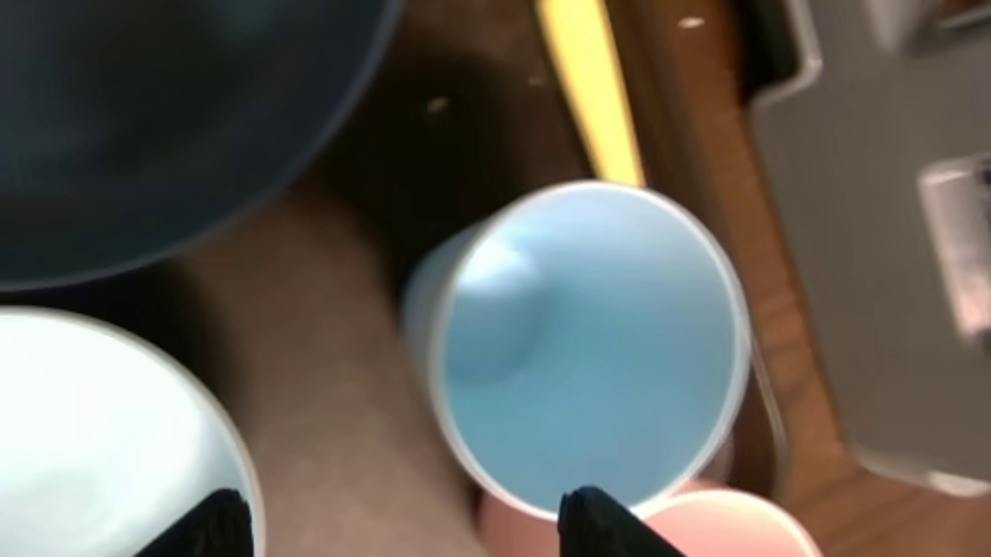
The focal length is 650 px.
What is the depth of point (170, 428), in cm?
19.9
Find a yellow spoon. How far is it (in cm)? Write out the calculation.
Pixel: (570, 0)
Endpoints: (562, 87), (620, 72)
Size in the image = sqrt((620 - 562)**2 + (87 - 72)**2) = 60 px
Actual size ~ 2.1 cm
Distance from the camera = focal length * actual size / size in the image = 650 * 2.1 / 60 = 22.8 cm
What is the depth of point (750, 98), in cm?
24.1
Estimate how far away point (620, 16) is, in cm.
22.4
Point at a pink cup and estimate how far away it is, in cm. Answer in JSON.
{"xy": [740, 538], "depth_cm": 17.3}
